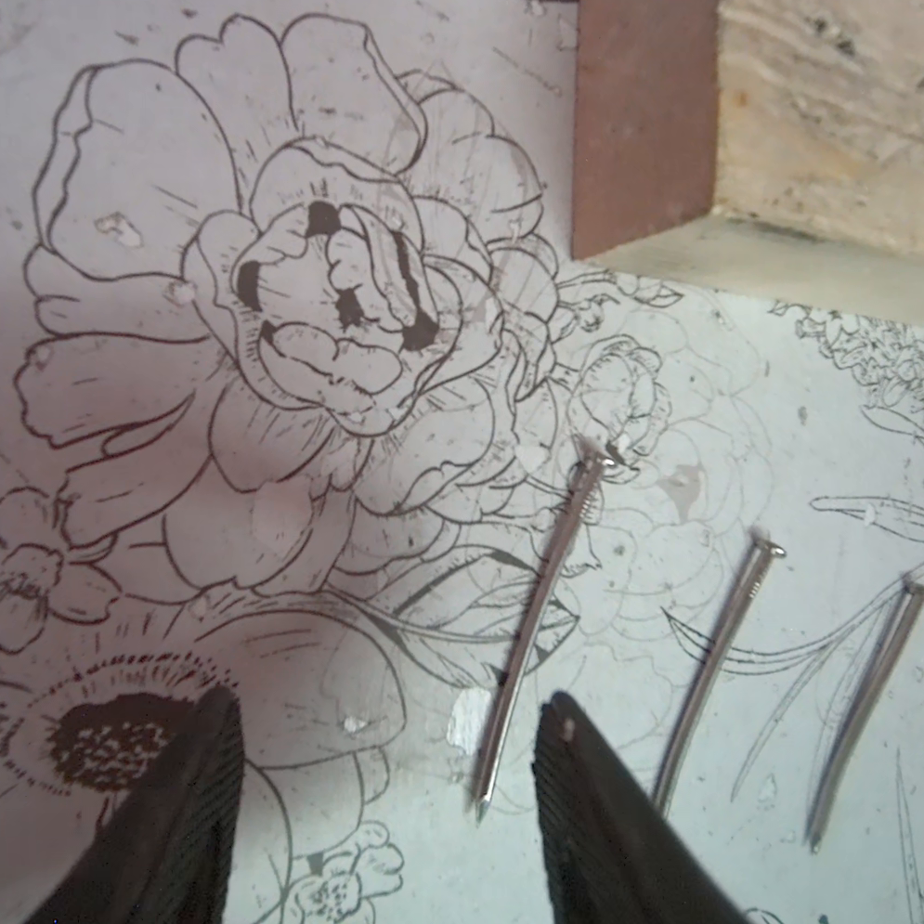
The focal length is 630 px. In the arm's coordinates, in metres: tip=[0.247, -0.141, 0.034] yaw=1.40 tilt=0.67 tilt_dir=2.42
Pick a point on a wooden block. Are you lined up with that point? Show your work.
Wooden block: at (890, 122)
Going straight down, the gripper lands at: (341, 666)
Error right in the image: about 0.101 m
Error up in the image: about 0.099 m
Image right, in the arm's axes = (cos(yaw), sin(yaw)) = (cos(1.40), sin(1.40)) = (0.170, 0.985)
Image up, in the arm's axes = (-sin(yaw), cos(yaw)) = (-0.985, 0.170)
Move = error right * image right + error up * image up = 0.101 * (0.170, 0.985) + 0.099 * (-0.985, 0.170) = (-0.080, 0.116) m
Goal = tip + move = (0.247, -0.141) + (-0.080, 0.116) = (0.167, -0.025) m
Distance to move = sqrt((-0.080)^2 + 0.116^2) = 0.141 m
Lined up (within 0.02 m)? 0.141 >= 0.02, so no
